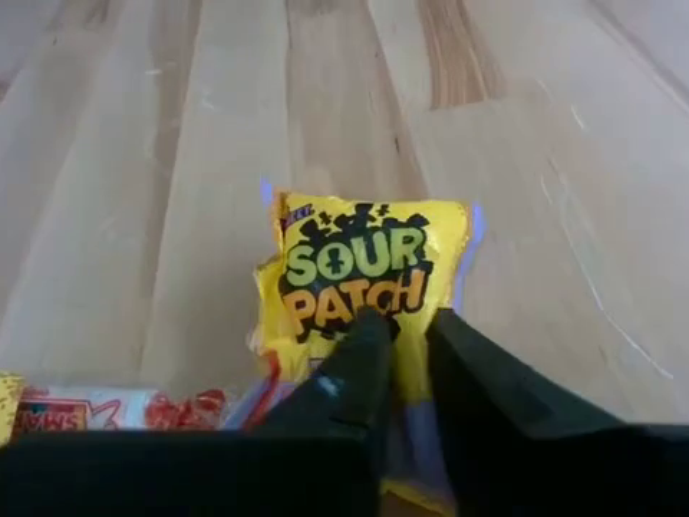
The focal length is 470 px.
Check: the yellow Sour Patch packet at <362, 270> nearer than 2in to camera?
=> No.
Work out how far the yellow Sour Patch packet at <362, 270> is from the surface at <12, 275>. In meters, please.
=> It comes to 0.108m.
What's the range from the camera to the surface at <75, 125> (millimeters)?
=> It's 180mm away.
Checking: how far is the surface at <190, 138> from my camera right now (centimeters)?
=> Roughly 16.6cm.
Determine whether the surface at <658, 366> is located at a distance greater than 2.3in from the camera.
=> Yes.
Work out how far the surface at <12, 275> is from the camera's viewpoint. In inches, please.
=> It's about 5.5in away.
